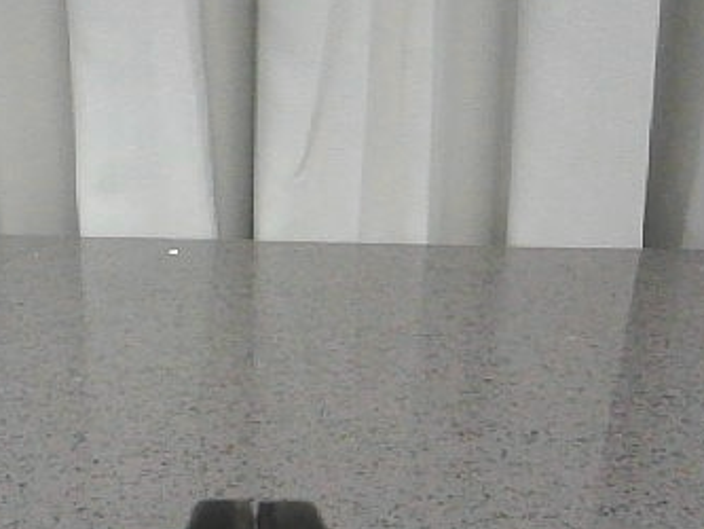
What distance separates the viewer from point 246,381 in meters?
0.508

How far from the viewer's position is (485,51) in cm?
73.8

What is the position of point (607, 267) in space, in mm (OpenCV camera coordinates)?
(170, 3, 721)

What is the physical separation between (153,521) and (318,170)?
40.4cm

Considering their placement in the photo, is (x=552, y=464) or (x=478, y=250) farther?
(x=478, y=250)

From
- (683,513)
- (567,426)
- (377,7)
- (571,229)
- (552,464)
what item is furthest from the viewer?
(571,229)

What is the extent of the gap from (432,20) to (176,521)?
0.438 metres

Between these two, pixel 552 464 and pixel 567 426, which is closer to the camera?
pixel 552 464

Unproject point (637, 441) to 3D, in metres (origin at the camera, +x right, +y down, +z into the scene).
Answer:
(0.124, 0.078, 0.468)

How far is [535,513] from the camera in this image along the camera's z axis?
1.315 ft

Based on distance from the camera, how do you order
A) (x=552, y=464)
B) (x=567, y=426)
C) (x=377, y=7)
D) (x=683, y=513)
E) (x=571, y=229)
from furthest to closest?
1. (x=571, y=229)
2. (x=377, y=7)
3. (x=567, y=426)
4. (x=552, y=464)
5. (x=683, y=513)

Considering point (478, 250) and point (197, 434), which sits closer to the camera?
point (197, 434)

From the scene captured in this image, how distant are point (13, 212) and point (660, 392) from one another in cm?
49.0

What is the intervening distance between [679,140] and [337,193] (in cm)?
24.3

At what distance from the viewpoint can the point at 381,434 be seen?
1.505 feet

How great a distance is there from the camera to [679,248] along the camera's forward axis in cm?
78.7

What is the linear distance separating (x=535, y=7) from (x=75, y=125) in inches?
12.88

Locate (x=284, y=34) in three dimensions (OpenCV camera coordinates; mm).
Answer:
(-46, -154, 711)

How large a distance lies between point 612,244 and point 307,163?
22.4cm

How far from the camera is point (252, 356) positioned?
0.539 meters

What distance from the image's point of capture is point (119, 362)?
0.525 meters

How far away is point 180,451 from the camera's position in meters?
0.432

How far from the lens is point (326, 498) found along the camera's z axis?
0.402 m
